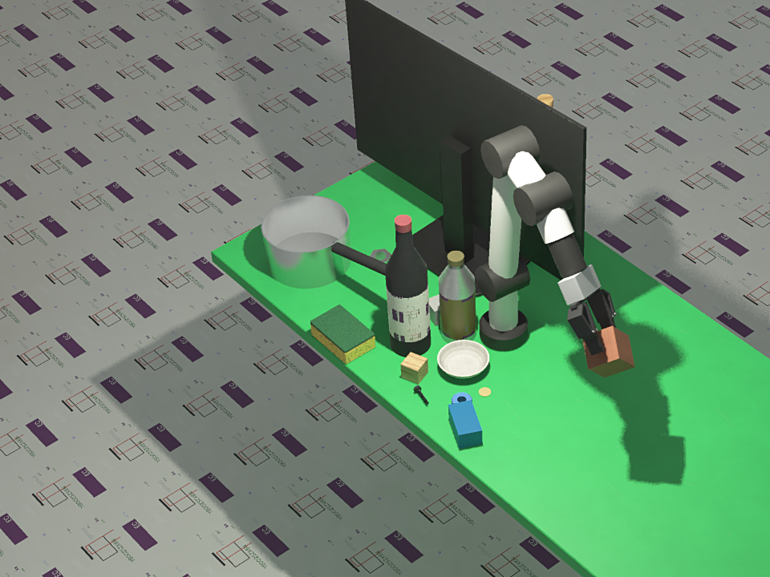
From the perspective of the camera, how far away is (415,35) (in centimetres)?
341.4

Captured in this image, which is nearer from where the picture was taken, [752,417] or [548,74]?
[752,417]

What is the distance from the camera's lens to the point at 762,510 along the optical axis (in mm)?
3147

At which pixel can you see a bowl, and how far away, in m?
(463, 358), 3.446 m

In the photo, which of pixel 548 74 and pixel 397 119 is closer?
pixel 397 119

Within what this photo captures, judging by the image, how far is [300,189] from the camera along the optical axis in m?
4.918

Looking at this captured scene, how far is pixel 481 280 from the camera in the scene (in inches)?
133.38

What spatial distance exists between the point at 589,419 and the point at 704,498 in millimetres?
262

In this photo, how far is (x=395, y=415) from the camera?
11.111ft

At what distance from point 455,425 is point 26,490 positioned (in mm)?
1310

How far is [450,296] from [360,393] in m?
1.000

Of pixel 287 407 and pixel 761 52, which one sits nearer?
pixel 287 407

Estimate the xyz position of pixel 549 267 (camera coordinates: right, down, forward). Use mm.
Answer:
(303, -39, 3459)

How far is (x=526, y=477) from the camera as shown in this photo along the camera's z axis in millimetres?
3230

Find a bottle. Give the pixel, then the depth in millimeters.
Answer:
(407, 294), 3354 millimeters

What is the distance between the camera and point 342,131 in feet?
16.699

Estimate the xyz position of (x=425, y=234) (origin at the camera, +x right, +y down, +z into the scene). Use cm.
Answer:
(8.0, -10.7, 369.9)

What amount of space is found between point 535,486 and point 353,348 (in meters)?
0.451

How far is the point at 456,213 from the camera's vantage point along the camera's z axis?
140.09 inches
